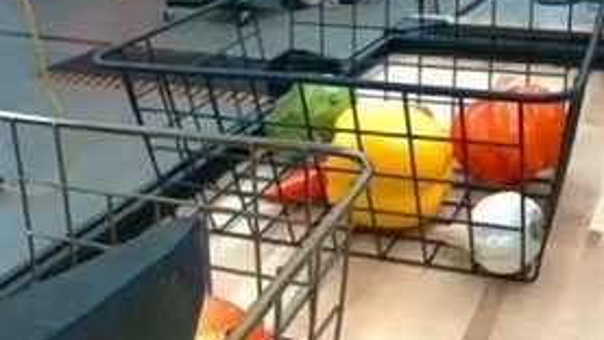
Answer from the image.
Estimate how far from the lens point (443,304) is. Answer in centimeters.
~38.6cm
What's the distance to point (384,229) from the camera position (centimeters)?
~45.5cm
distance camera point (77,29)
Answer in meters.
~4.429m
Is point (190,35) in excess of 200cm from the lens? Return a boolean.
True
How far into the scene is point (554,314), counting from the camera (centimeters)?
~36.5cm
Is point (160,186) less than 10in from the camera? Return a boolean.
False
